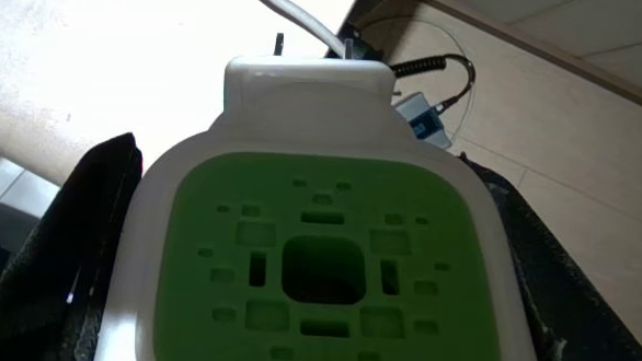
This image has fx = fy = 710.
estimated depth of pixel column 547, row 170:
1.22 m
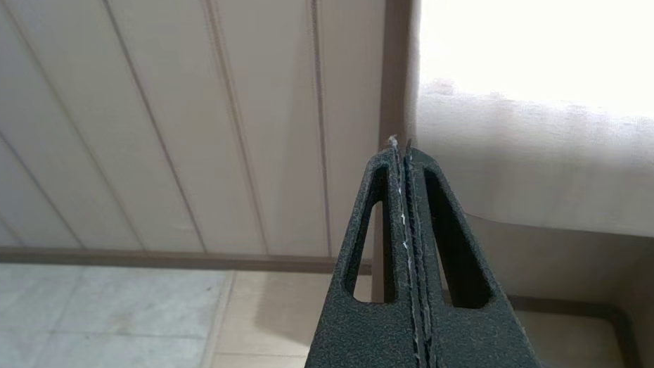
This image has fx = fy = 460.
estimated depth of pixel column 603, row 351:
0.78 m
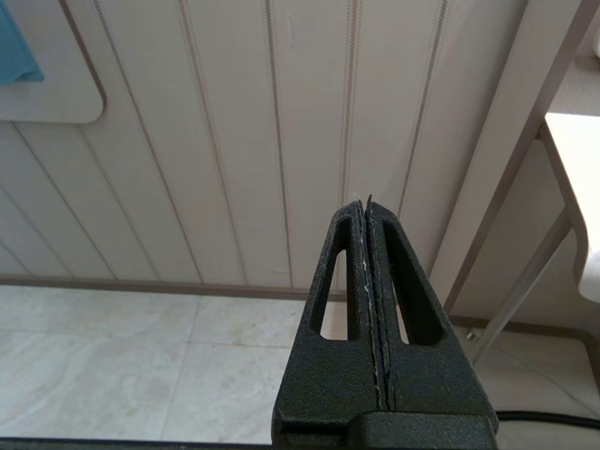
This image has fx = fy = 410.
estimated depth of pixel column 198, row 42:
0.62 m
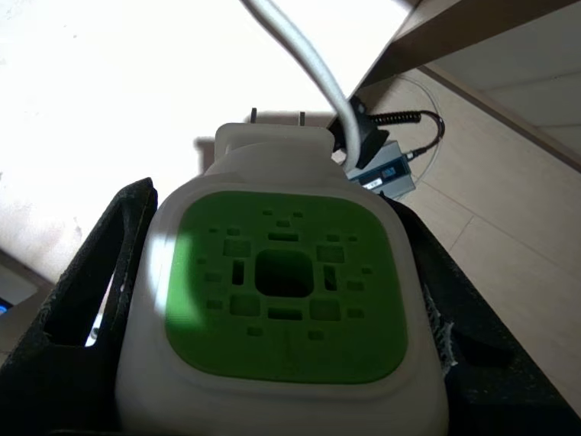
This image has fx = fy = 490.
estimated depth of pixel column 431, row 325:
0.10 m
